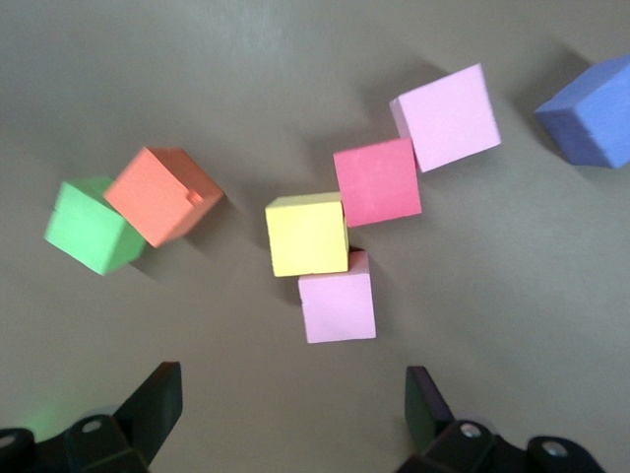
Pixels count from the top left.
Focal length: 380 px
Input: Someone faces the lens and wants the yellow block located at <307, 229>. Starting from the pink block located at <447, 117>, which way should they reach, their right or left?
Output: right
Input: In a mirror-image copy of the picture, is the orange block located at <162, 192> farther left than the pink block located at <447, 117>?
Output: no
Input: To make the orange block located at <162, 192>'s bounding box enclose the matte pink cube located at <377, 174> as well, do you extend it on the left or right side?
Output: right
